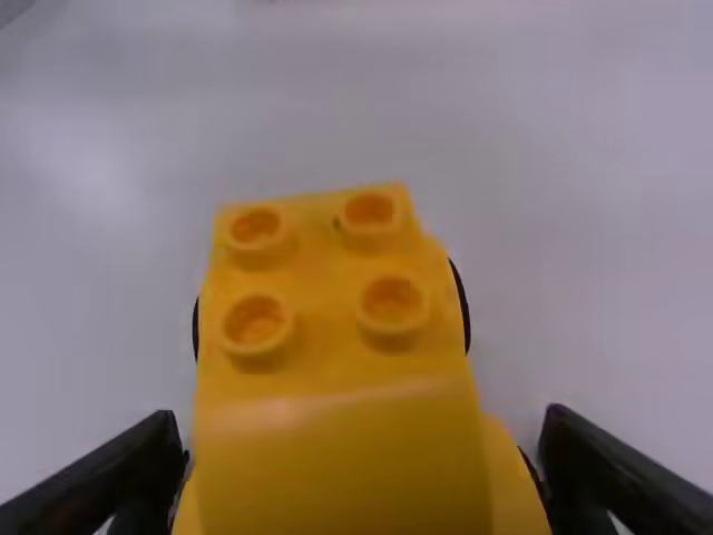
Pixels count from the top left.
Operator: i need the depth for pixel (426, 395)
In inches, please. Roughly is fine.
Robot: 2
Operator: i need the depth for pixel (84, 438)
In inches, please. Roughly is fine.
Robot: 4
Operator: i need the depth for pixel (230, 55)
In inches, please. Roughly is fine.
Robot: 10
Operator: i need the depth for pixel (181, 30)
In inches, please. Roughly is fine.
Robot: 11
Operator: i need the depth for pixel (476, 61)
In inches, please. Roughly is fine.
Robot: 9
Operator: i need the depth for pixel (72, 200)
In inches, please. Roughly is fine.
Robot: 7
Operator: How far off is pixel (653, 418) from whoever took this picture? In inches, please. Roughly is fine.
Robot: 4
